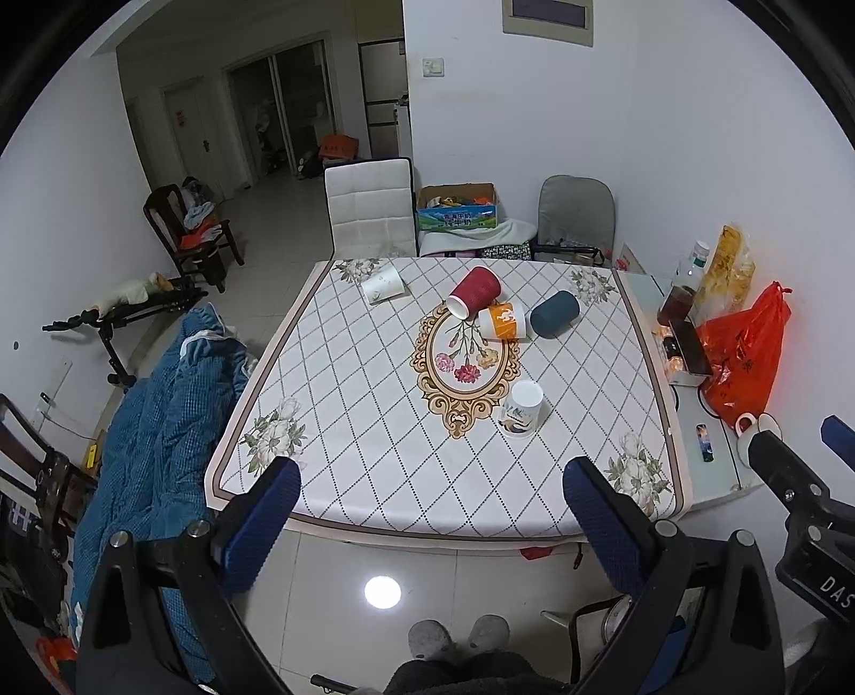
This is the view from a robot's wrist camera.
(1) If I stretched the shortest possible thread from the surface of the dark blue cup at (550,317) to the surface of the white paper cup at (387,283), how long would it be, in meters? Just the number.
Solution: 0.296
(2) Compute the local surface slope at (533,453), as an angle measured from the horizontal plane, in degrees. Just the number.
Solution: 0
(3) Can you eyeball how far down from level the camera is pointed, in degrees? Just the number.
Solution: 48
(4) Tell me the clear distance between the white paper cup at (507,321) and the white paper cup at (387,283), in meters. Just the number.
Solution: 0.206
